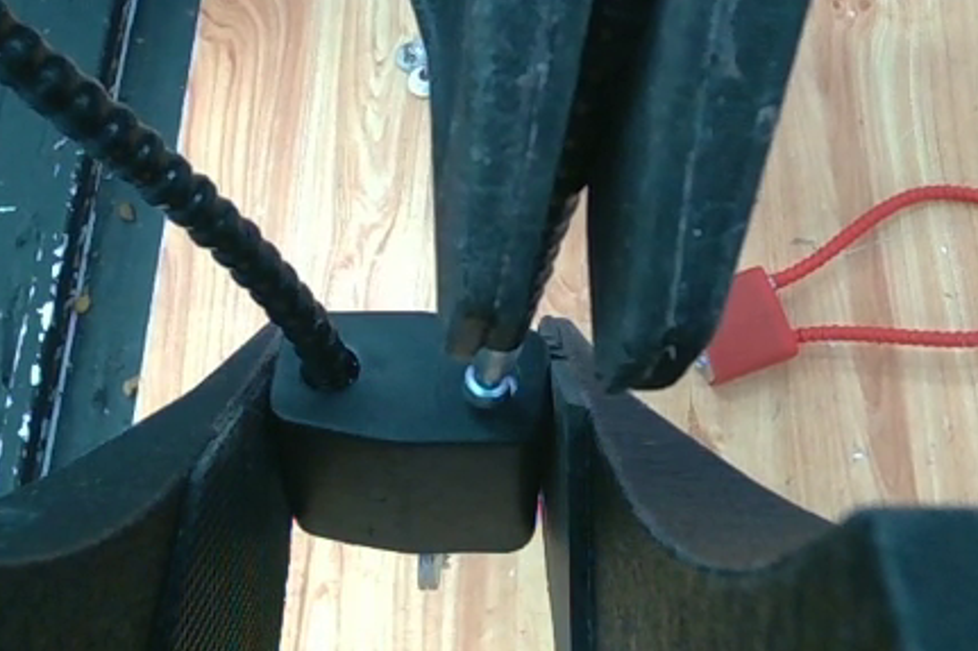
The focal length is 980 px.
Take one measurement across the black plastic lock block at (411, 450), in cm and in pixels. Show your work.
Physical size ≈ 3.2 cm
Endpoints: (411, 314), (411, 552)
Size in pixels = 552 - 314 = 238 px
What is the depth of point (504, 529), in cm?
12.5
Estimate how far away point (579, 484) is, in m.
0.09
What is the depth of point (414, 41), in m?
0.41
